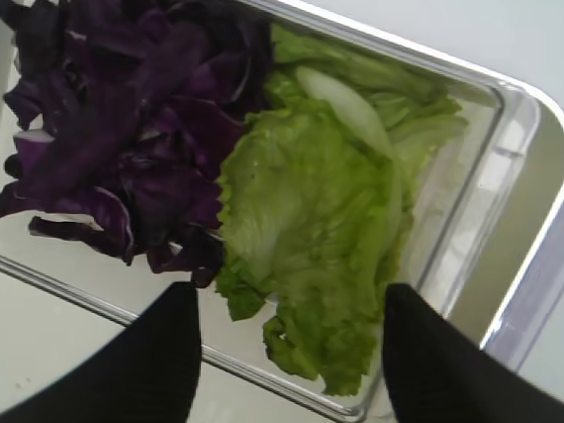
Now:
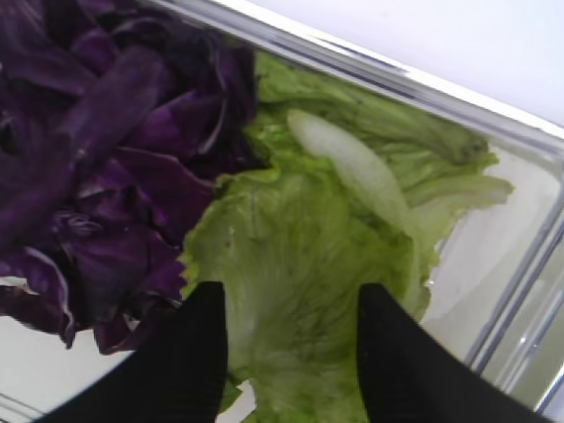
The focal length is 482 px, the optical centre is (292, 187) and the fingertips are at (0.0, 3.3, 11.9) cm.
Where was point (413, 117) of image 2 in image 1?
[390, 69]
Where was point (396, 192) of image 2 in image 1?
[380, 128]
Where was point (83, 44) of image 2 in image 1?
[146, 19]
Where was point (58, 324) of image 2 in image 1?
[120, 249]
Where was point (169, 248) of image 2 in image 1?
[207, 182]
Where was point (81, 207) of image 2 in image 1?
[141, 149]
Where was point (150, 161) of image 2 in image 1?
[194, 107]
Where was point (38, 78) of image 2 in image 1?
[112, 46]
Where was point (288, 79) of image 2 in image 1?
[296, 44]
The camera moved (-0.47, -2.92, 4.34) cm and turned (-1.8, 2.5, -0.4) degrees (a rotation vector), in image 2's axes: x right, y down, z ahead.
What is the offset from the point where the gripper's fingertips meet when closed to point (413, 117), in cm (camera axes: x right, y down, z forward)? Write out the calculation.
Match in image 1: (390, 69)
Lens distortion: small
Without the rotation = (390, 69) rotated by (1.8, -2.5, 0.4) degrees = (370, 54)
Shift in y = 54 - 117 = -63 px
Pixels from centre = 54 - 187 = -133 px
Depth = (focal length × move down - pixels from centre × move ahead) / shift = (482 × (-2.92) - (-133) × 4.34) / (-63) = (-1407.44 - (-577.22)) / (-63) = -830.22 / (-63) = 13.2 cm
Right of the camera = (x - centre x) × depth / focal length = (413 - 292) × 13.2 / 482 = 3.3 cm
Down from the camera = (y - centre y) × depth / focal length = (117 - 187) × 13.2 / 482 = -1.9 cm
From the fingertips = (right, down, depth) - fingertips = (3.3, -1.9, 13.2) - (0.0, 3.3, 11.9) = (3.3, -5.2, 1.3) cm
Is that point where the fingertips would close? no
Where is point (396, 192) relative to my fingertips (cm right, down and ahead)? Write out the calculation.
Match in image 1: (380, 128)
Lens distortion: small
Without the rotation = (380, 128) rotated by (1.8, -2.5, 0.4) degrees = (359, 114)
Shift in y = 114 - 192 = -78 px
Pixels from centre = 114 - 187 = -73 px
Depth = (focal length × move down - pixels from centre × move ahead) / shift = (482 × (-2.92) - (-73) × 4.34) / (-78) = (-1407.44 - (-316.82)) / (-78) = -1090.62 / (-78) = 14.0 cm
Right of the camera = (x - centre x) × depth / focal length = (396 - 292) × 14.0 / 482 = 3.0 cm
Down from the camera = (y - centre y) × depth / focal length = (192 - 187) × 14.0 / 482 = 0.1 cm
From the fingertips = (right, down, depth) - fingertips = (3.0, 0.1, 14.0) - (0.0, 3.3, 11.9) = (3.0, -3.2, 2.1) cm
Is that point where the fingertips would close? no
